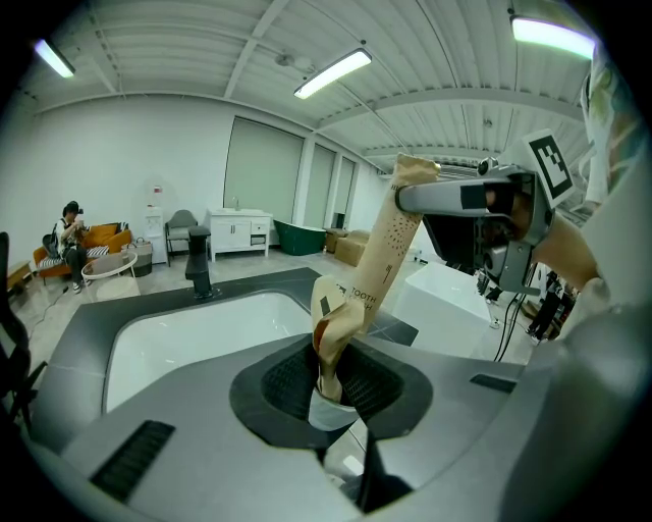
At what distance from the camera does the surface at (218,338) appear, in centimetres?
=> 27
Work out which of the surface at (239,226) and the surface at (445,276) is closer to the camera.
=> surface at (445,276)
Between the surface at (442,320) and the surface at (275,134), which is nearer the lens?
=> surface at (442,320)
So how far away from us is the surface at (355,127) in this picture, in centimetres?
=> 293
